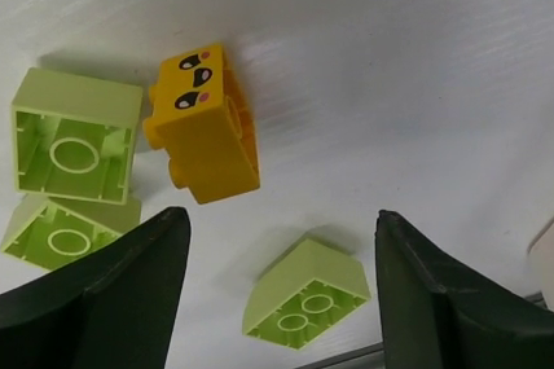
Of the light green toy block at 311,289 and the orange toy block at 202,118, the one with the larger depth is the light green toy block.
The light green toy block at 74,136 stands 1 inch high.
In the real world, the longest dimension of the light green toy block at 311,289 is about 2 inches.
